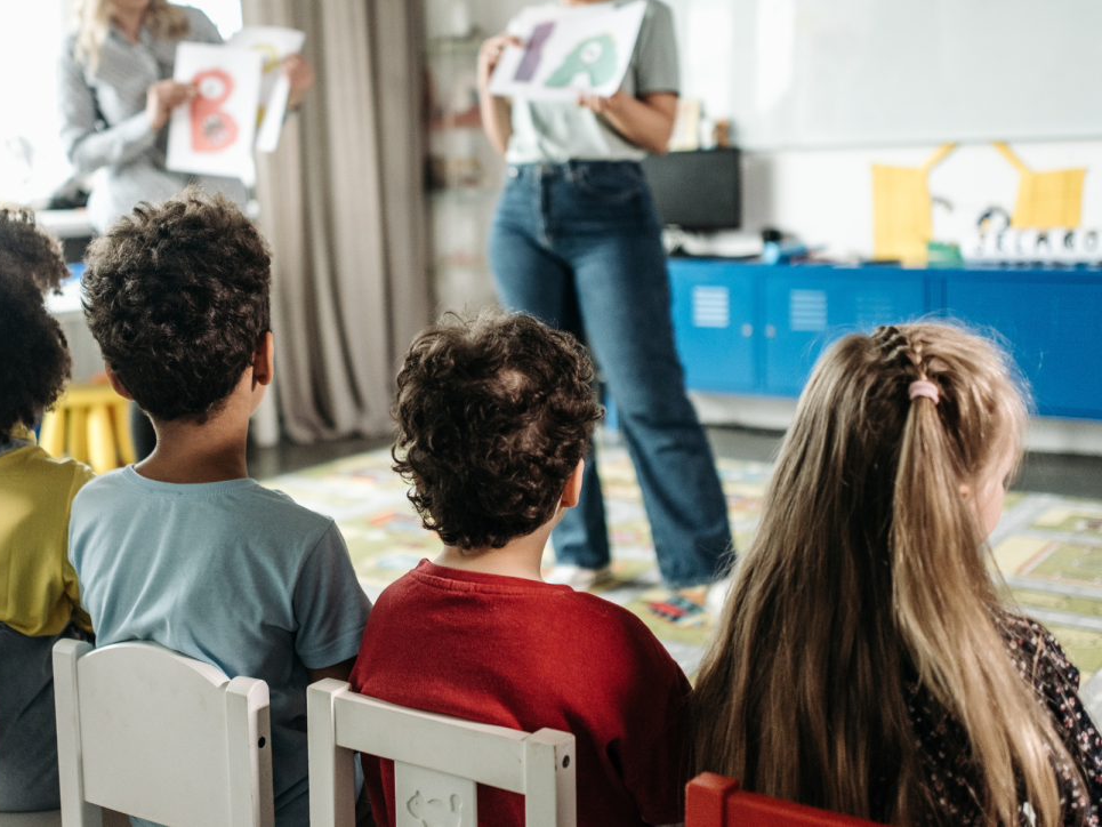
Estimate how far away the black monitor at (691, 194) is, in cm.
437.9
